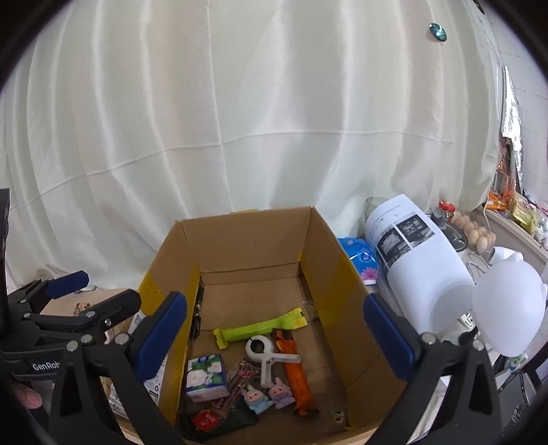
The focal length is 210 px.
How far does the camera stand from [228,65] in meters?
0.26

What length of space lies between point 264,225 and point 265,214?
2.1cm

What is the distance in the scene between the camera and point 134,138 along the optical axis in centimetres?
28.0

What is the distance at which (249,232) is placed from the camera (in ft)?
1.21

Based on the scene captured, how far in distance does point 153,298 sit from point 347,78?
1.527 ft

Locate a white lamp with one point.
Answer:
(506, 308)

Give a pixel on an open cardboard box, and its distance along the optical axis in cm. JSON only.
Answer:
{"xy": [247, 246], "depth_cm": 38.4}

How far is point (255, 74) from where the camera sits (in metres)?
0.28

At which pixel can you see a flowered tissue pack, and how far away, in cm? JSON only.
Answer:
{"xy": [205, 376], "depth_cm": 21.5}

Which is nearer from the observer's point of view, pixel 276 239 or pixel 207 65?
pixel 207 65

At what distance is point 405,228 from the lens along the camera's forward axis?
0.35 metres

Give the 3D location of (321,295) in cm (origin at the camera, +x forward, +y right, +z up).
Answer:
(29.8, 6.9, -9.4)

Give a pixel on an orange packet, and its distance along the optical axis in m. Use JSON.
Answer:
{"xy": [296, 373], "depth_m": 0.236}

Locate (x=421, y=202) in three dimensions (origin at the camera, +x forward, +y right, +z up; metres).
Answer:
(0.513, 0.440, 0.093)

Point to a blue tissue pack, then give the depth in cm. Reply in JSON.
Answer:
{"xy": [360, 257], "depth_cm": 39.8}

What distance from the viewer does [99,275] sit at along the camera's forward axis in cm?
41.6

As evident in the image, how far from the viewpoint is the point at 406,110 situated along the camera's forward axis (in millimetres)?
369

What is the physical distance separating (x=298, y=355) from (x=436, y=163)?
61.1 centimetres

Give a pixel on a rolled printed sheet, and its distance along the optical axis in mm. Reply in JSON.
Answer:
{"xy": [411, 246], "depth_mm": 325}

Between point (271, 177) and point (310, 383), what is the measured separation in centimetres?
35.4

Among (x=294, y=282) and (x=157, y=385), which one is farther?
(x=294, y=282)

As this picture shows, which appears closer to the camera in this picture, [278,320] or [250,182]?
[278,320]

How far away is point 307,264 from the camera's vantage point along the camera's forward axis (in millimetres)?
371
